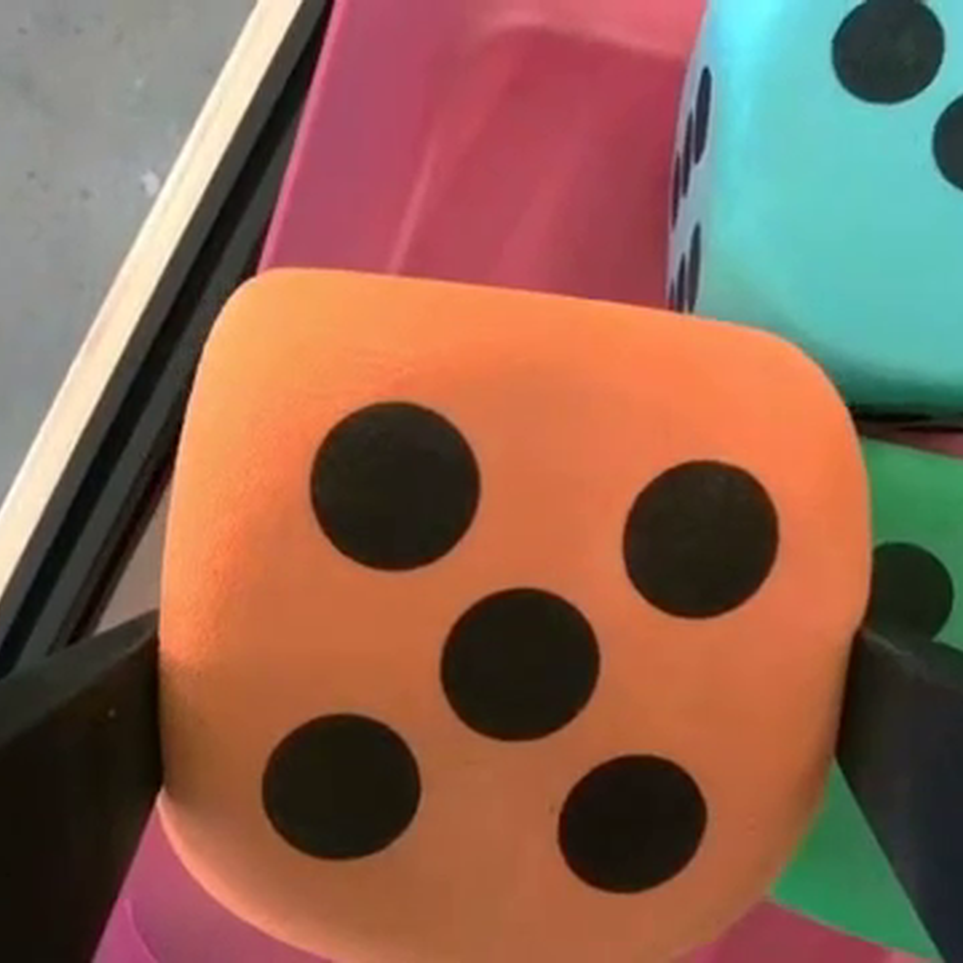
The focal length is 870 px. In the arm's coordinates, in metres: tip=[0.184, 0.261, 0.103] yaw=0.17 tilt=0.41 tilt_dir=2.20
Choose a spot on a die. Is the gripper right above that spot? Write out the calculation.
Die: at (514, 563)
Spot straight below the gripper: (504, 640)
Error right in the picture ≈ 0.003 m
Error up in the picture ≈ 0.011 m
Picture right, in the arm's axes = (cos(yaw), sin(yaw)) = (cos(0.17), sin(0.17)) = (0.986, 0.169)
Picture up, in the arm's axes = (-sin(yaw), cos(yaw)) = (-0.169, 0.986)
Move = error right · picture right + error up · picture up = 0.003 · (0.986, 0.169) + 0.011 · (-0.169, 0.986) = (0.001, 0.011) m
New position = tip + move = (0.184, 0.261) + (0.001, 0.011) = (0.185, 0.272) m
Distance to move = √(0.001² + 0.011²) = 0.011 m
Lined up (within 0.02 m)? 0.011 < 0.02, so yes
